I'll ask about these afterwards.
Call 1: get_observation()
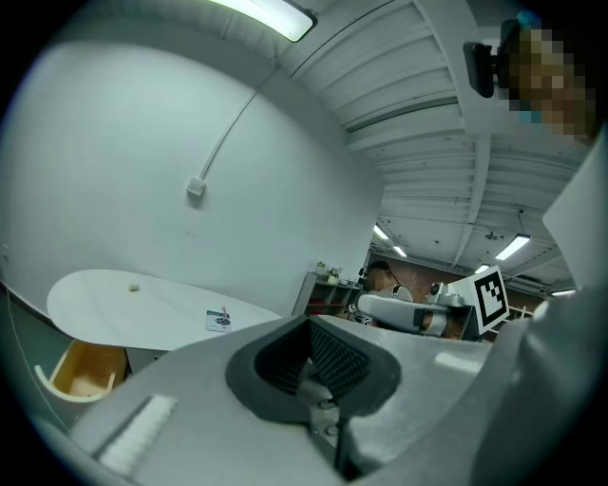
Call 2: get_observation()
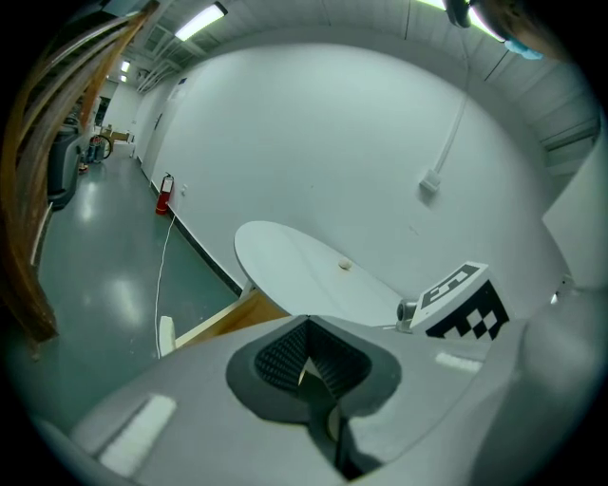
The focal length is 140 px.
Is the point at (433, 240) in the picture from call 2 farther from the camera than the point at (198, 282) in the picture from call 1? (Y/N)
N
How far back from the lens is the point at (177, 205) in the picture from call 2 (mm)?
1198
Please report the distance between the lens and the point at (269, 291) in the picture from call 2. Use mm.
224
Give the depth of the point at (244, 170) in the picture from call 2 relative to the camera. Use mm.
871
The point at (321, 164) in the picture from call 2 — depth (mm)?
714
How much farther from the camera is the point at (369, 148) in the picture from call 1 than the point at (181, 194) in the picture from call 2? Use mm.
245
